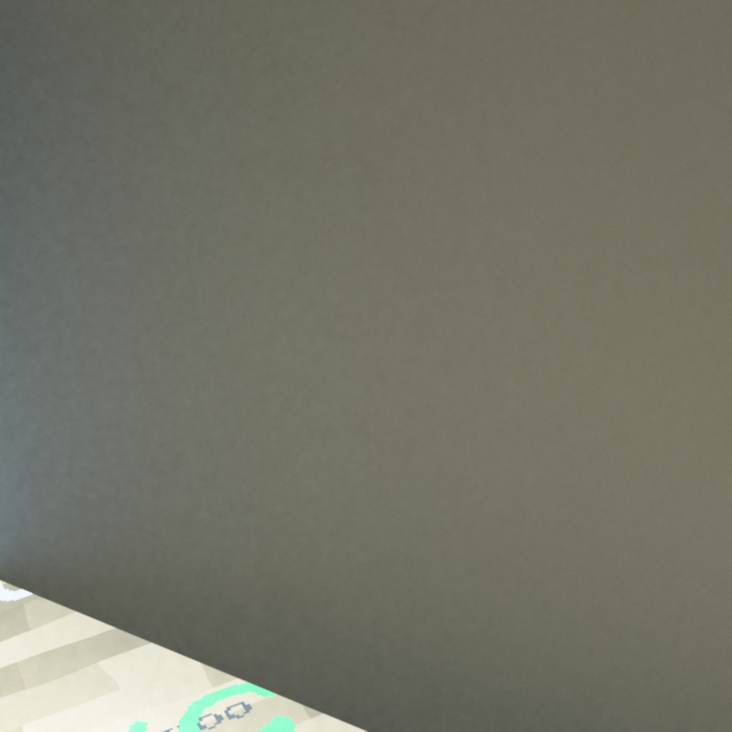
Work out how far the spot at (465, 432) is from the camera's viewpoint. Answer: About 35.4 centimetres
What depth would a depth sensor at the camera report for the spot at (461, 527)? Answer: About 36.5 centimetres
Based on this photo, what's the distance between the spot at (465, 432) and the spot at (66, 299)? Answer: About 10.1 centimetres
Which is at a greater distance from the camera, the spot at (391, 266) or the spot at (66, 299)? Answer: The spot at (66, 299)
